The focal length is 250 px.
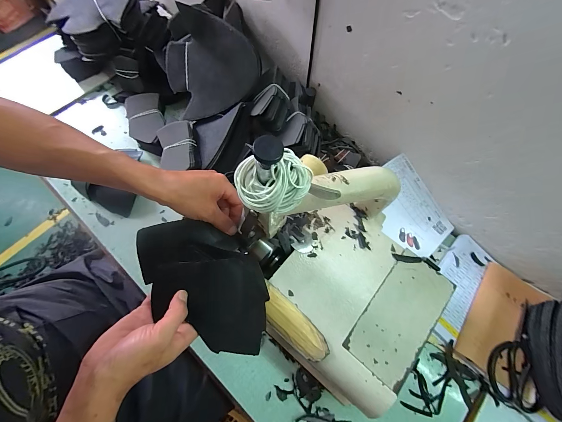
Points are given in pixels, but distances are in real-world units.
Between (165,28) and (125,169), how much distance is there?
1.359 ft

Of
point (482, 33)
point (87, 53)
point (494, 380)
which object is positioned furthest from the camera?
point (87, 53)

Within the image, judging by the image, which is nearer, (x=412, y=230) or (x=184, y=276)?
(x=184, y=276)

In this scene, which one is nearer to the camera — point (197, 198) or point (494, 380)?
point (197, 198)

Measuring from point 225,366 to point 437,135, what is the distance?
0.551 metres

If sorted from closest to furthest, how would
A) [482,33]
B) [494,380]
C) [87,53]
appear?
[482,33] < [494,380] < [87,53]

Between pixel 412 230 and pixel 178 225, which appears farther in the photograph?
pixel 412 230

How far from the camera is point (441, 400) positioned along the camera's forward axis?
437 mm

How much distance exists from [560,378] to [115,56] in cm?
102.8

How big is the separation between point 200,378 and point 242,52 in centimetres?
61.7

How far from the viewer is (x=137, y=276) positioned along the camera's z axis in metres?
0.480

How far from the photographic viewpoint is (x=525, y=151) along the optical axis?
35.3 cm

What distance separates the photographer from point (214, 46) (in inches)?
19.05

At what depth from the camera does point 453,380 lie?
449 millimetres

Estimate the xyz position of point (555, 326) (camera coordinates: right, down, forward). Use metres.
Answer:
(0.459, 0.193, 0.411)

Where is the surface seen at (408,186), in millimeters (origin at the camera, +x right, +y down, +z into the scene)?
(275, -53, 530)

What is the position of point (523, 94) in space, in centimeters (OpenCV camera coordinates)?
(30.6, -14.7, 31.1)

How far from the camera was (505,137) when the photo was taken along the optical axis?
358 millimetres

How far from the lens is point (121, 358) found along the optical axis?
0.246 metres

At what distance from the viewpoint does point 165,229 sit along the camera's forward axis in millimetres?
341

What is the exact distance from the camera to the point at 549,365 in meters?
0.405

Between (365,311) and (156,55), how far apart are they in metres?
0.648

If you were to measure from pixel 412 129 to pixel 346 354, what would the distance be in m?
0.396
